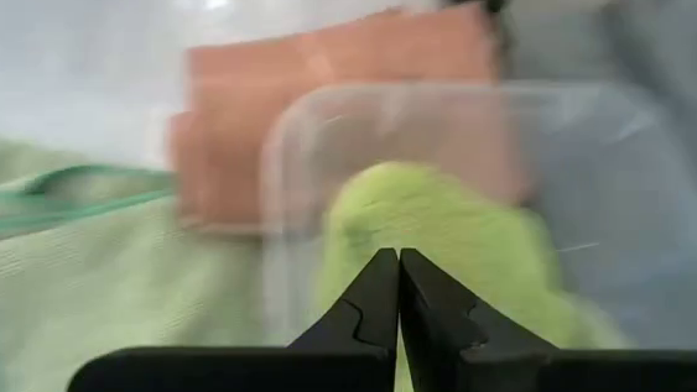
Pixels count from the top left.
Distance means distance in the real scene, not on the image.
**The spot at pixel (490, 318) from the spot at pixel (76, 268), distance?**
They're about 22.7 cm apart.

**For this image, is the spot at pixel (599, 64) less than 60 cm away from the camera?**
yes

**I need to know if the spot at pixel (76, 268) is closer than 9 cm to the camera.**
no

